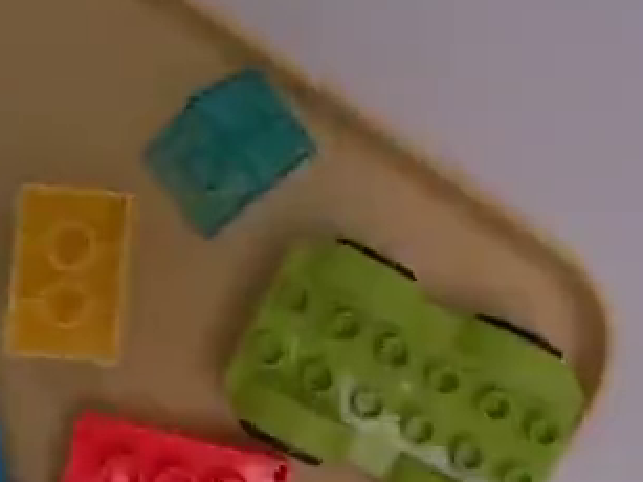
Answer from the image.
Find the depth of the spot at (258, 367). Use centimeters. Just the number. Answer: 22.8
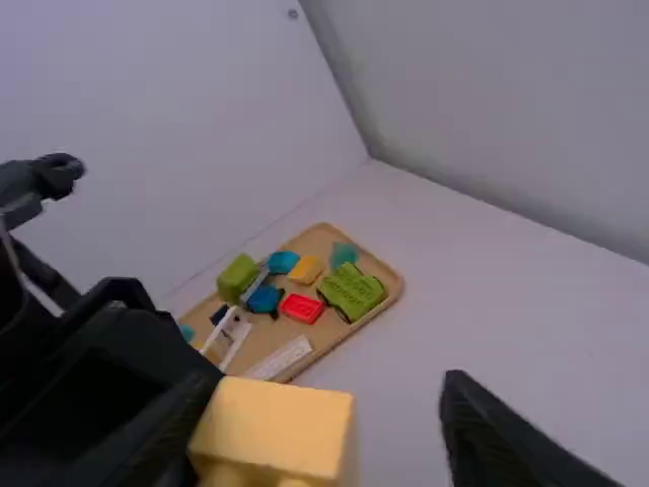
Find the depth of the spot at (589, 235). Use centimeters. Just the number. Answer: 44.4
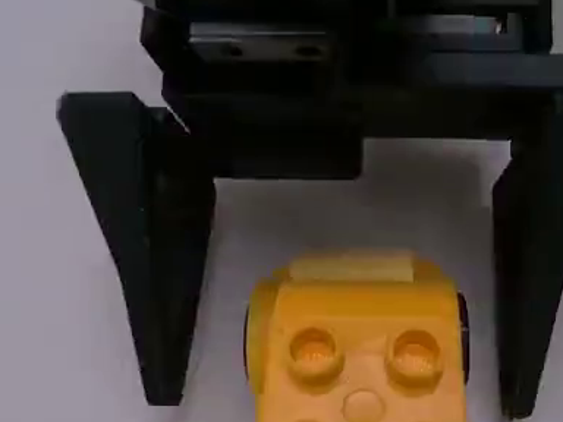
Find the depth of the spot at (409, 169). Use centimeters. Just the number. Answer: 21.4
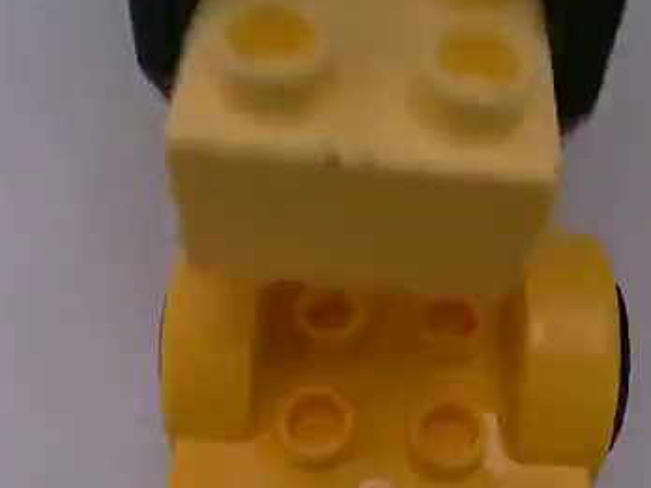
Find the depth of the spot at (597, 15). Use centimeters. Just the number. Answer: 6.3
